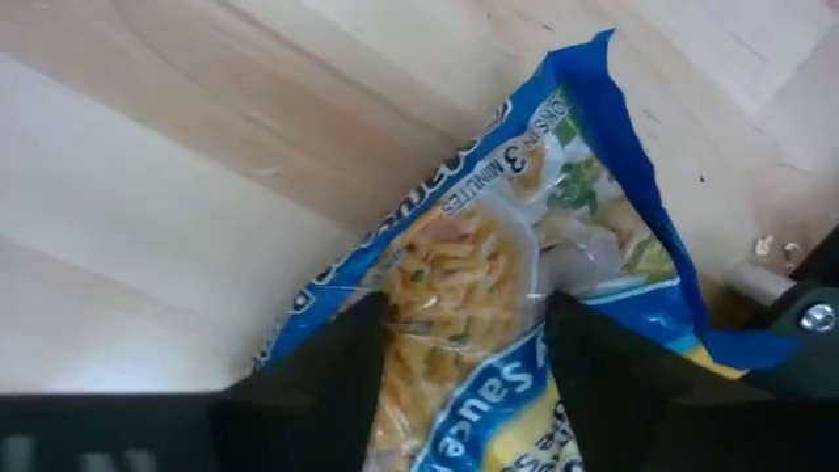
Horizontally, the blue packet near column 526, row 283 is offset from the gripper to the right.
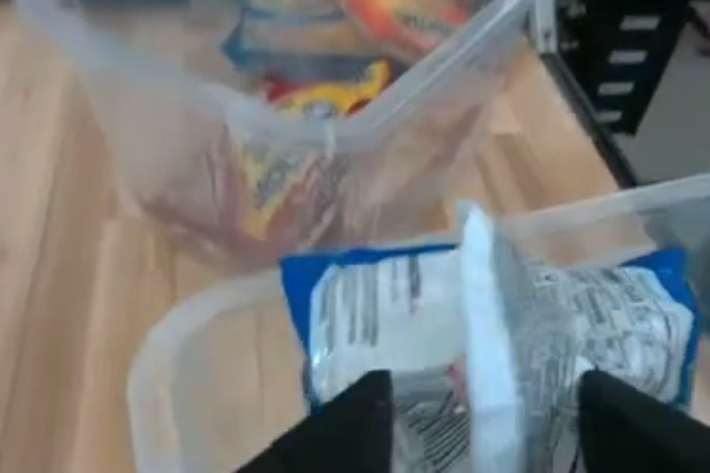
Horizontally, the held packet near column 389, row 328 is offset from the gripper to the left.
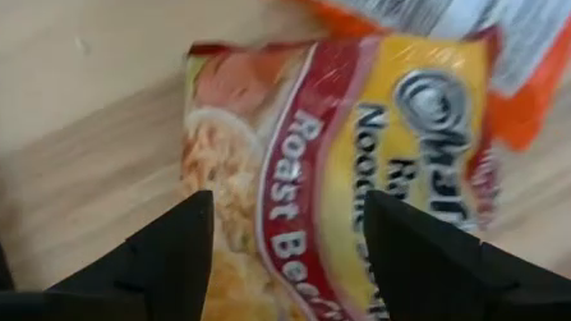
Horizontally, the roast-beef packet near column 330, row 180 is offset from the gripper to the right.
